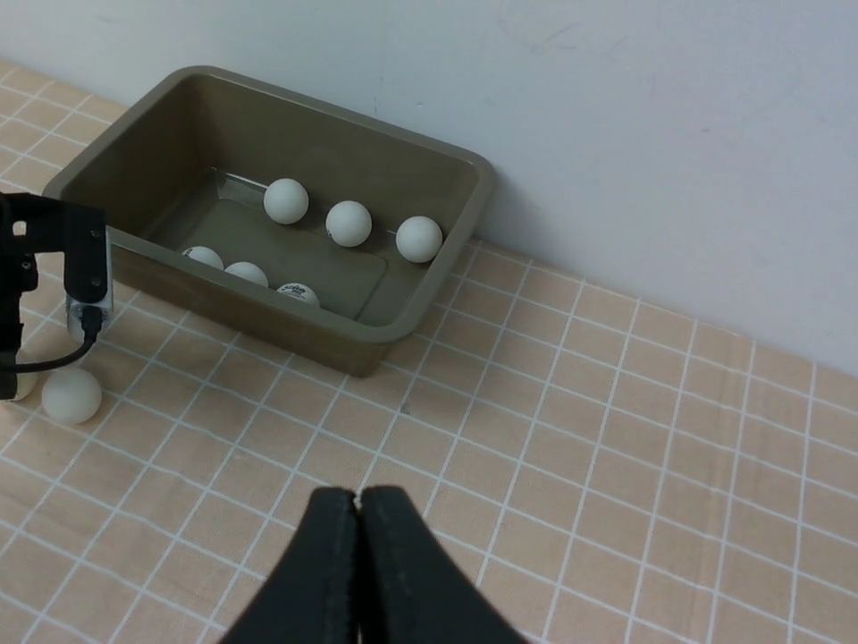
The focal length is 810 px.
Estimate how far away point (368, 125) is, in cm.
68.7
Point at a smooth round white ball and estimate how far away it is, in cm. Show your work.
Pixel: (73, 392)
Opposite edges: (41, 396), (101, 396)
Size in pixels = 101 - 41 = 60 px
Actual size: about 4.0 cm
Distance = focal length * actual size / size in pixels = 810 * 4.0 / 60 = 54.0 cm
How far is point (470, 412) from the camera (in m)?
0.616
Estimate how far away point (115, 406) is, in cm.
60.6
